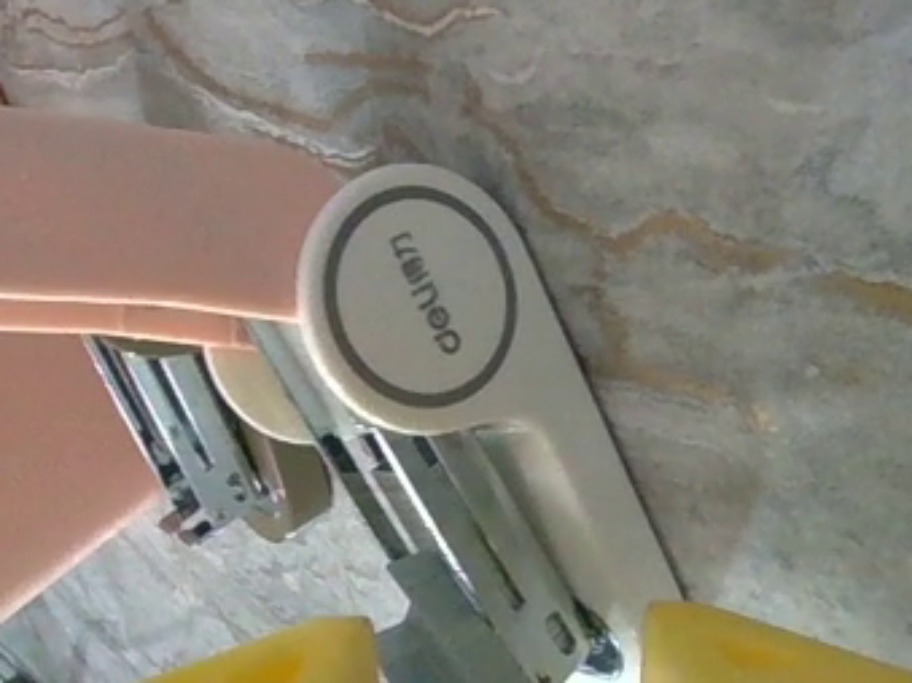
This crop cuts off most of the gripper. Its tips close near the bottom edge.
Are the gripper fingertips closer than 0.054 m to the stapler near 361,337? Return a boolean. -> True
